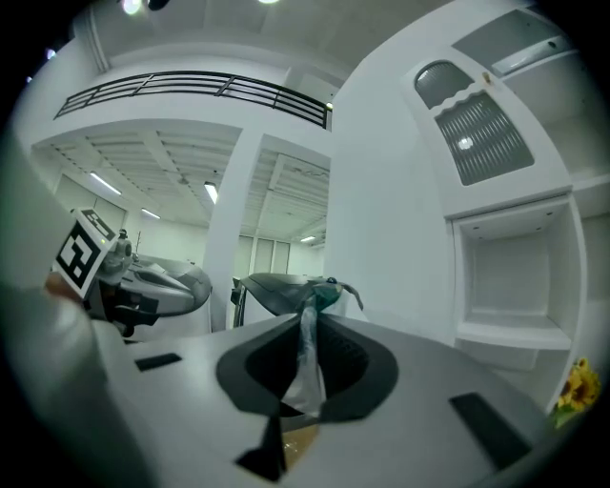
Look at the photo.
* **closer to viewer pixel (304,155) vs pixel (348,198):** pixel (348,198)
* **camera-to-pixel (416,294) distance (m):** 0.5
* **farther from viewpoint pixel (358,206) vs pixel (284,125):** pixel (284,125)
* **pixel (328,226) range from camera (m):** 1.3
